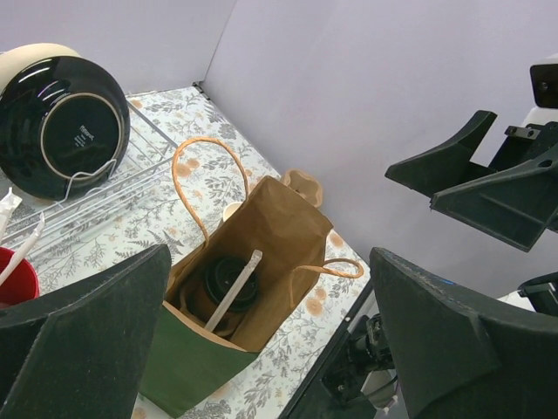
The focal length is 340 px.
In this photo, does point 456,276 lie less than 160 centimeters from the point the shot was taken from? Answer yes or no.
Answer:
yes
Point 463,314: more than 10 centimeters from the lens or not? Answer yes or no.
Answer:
no
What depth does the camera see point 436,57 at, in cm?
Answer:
about 65.4 centimeters
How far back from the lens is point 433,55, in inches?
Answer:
about 25.8 inches
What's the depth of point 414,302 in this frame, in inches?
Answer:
about 4.1 inches
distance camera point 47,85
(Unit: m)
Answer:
about 0.453 meters
